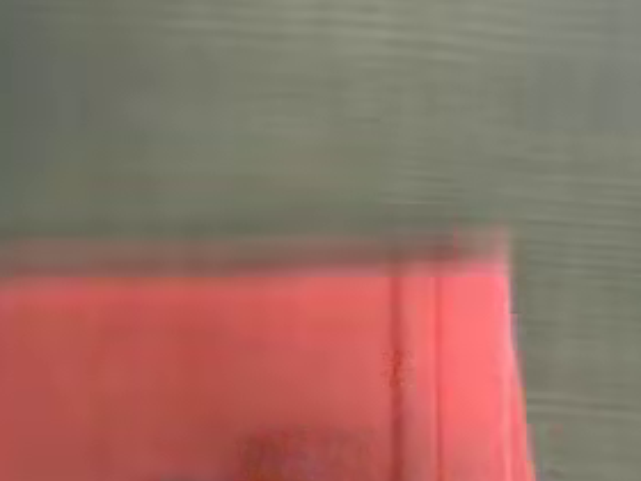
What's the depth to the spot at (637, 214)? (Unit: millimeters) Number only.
121
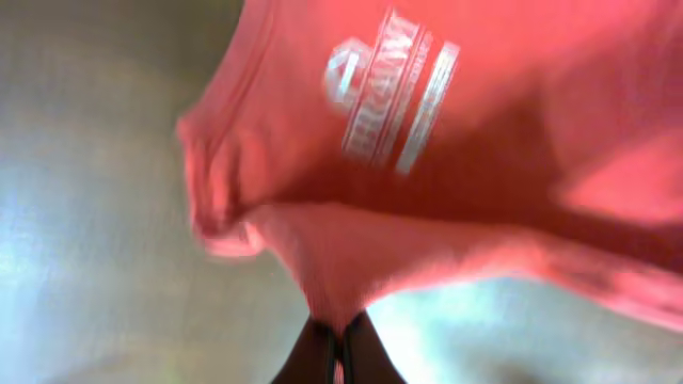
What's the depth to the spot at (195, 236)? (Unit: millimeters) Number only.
267
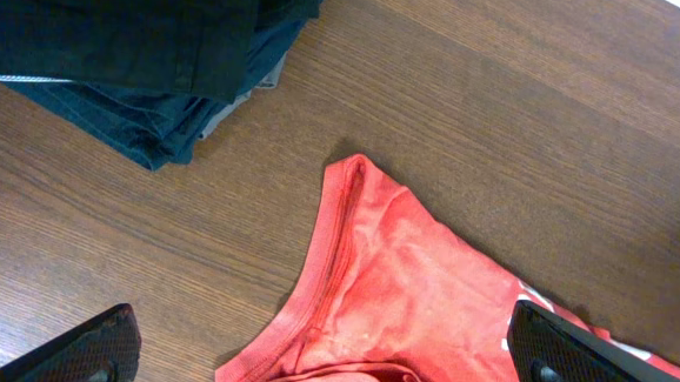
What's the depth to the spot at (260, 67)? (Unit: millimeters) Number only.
290
